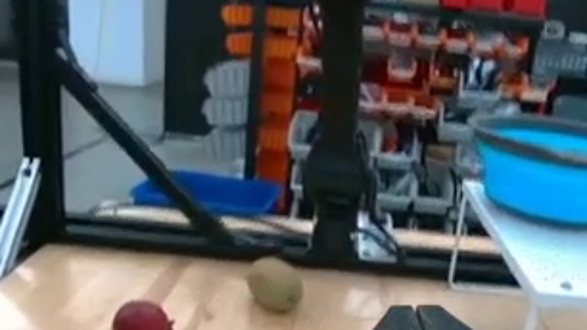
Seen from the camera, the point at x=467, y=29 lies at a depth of 2.24 m.
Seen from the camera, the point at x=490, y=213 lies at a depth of 0.59 m.
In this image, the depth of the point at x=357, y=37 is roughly 0.66 m.
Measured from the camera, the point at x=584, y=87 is 2.20 m away.
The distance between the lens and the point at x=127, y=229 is 0.82 m.
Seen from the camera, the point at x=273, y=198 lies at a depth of 2.50 m.
